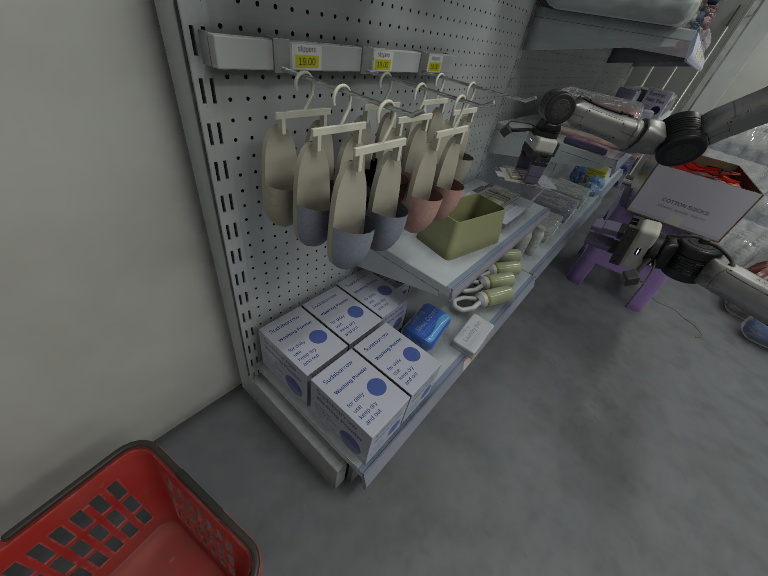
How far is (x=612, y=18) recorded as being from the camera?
81.2 cm

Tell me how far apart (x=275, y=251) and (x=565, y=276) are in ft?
4.610

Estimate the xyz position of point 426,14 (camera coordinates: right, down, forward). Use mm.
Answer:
(88, -564, 668)

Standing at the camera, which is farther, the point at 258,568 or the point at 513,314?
the point at 513,314

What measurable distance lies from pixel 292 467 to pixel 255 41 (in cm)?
78.7

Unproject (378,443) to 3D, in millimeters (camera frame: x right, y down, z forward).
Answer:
(-10, 295, 614)

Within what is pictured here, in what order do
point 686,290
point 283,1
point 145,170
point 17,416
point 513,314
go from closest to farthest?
point 283,1
point 145,170
point 17,416
point 513,314
point 686,290

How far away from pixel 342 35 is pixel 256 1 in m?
0.127

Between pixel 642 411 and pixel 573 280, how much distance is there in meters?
0.649

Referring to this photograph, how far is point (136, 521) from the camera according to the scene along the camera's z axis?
0.572m

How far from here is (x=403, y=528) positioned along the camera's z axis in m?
0.682

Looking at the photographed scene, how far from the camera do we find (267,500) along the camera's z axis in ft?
2.242

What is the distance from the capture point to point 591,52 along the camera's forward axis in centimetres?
147.7

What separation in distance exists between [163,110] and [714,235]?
1610 millimetres

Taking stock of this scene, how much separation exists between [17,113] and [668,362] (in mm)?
1729

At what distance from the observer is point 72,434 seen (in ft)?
1.891

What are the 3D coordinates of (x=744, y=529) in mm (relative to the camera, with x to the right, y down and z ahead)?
(874, 586, 785)

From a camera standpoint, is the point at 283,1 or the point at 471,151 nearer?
the point at 283,1

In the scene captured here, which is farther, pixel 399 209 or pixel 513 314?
pixel 513 314

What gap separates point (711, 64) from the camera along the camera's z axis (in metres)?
2.516

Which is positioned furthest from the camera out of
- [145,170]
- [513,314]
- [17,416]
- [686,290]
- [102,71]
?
[686,290]

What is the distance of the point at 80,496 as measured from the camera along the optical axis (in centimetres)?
47.0

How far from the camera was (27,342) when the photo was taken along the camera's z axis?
17.84 inches
